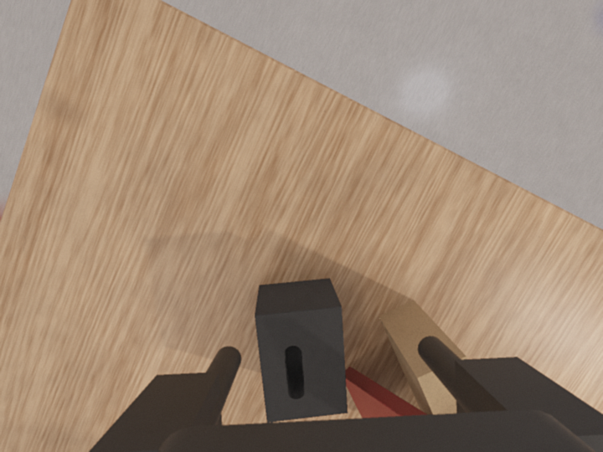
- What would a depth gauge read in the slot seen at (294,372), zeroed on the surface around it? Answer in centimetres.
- 2.2 cm
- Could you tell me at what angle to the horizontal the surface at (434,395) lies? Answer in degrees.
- 0 degrees
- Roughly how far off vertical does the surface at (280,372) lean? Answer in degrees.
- 90 degrees
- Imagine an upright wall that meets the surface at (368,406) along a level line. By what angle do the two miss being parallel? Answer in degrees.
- 26 degrees
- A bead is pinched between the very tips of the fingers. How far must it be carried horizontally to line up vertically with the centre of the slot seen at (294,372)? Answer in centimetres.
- 5.9 cm
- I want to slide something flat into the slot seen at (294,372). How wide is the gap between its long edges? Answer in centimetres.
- 1.2 cm
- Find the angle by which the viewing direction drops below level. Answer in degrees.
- 78 degrees
